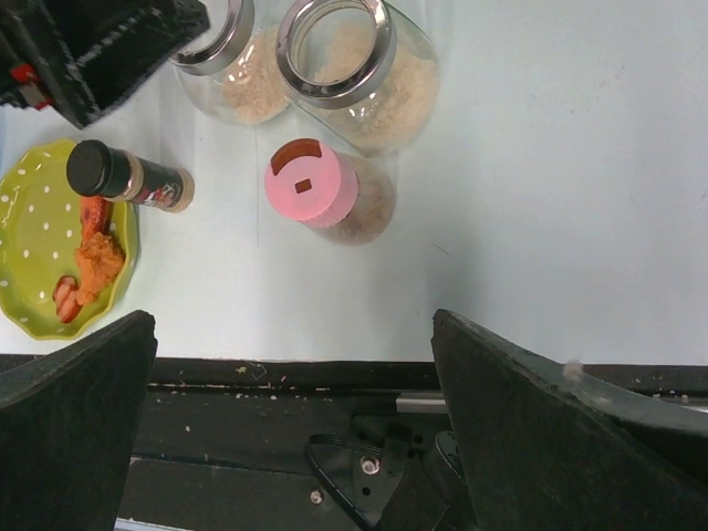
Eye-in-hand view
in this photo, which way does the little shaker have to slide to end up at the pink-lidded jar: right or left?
Right.
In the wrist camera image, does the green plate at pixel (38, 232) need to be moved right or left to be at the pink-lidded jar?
Right.
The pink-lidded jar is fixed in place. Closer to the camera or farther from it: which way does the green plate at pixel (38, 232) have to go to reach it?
Closer.
